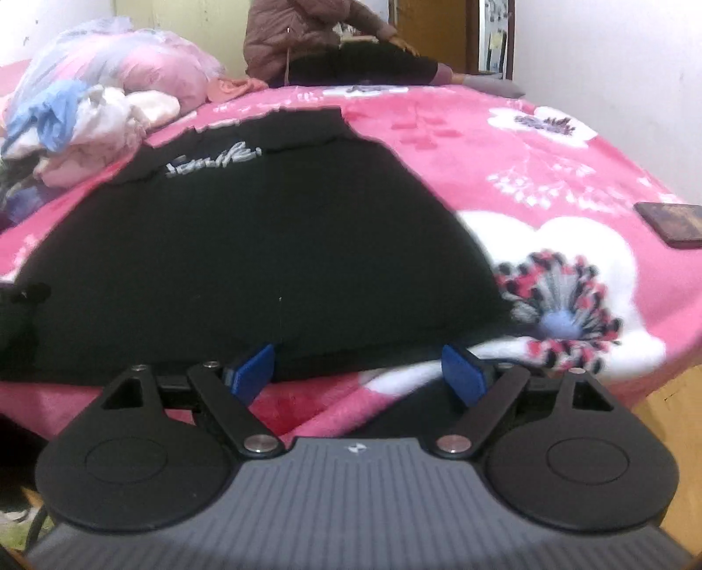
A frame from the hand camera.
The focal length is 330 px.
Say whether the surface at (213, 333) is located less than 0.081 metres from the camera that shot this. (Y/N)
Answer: N
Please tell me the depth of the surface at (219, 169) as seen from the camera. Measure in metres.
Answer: 0.365 metres
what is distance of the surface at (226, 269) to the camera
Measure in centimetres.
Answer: 21.2 centimetres
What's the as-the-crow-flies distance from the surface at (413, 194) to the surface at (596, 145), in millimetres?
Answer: 418 millimetres
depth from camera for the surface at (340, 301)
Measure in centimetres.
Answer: 18.2 centimetres
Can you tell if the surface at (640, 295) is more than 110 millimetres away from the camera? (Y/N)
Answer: Y
